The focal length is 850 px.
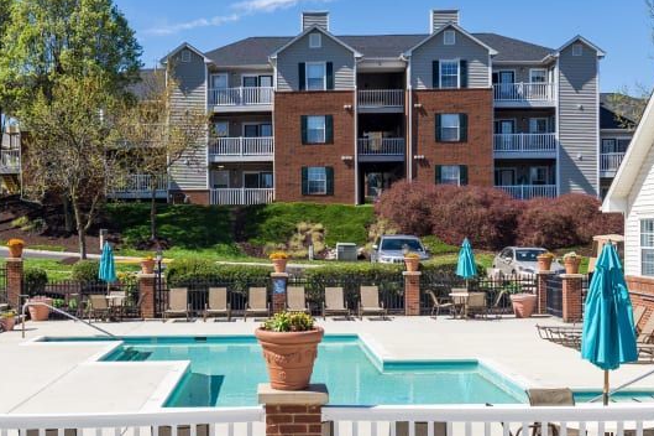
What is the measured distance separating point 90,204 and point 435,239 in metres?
18.9

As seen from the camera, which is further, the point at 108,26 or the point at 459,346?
the point at 108,26

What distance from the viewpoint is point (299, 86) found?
152 feet

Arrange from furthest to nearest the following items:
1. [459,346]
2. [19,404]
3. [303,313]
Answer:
[459,346]
[19,404]
[303,313]

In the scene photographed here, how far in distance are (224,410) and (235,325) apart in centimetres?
1701

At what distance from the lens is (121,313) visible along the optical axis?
2475 centimetres

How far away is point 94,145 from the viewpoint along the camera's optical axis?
1563 inches

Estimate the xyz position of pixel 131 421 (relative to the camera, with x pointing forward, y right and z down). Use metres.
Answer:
(6.84, -1.58, 1.64)

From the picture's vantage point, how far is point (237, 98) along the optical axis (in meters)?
47.0

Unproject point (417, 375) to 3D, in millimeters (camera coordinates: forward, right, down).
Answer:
(17430, 1796, 3157)

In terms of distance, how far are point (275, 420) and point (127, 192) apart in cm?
4353

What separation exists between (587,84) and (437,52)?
8.78 meters

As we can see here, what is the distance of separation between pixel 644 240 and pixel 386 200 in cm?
2154

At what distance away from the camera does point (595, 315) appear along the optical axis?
468 inches

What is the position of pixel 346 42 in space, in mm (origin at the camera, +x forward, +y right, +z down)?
(50624, 1179, -10511)

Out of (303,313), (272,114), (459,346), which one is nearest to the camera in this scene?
(303,313)

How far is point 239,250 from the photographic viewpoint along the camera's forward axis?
139 feet

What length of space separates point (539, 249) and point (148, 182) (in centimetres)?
2044

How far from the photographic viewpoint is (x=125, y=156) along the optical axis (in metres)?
40.9

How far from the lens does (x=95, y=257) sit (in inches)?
1654

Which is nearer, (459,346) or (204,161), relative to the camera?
(459,346)

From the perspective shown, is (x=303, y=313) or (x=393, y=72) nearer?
(x=303, y=313)

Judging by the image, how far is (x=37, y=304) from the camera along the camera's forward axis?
78.5ft
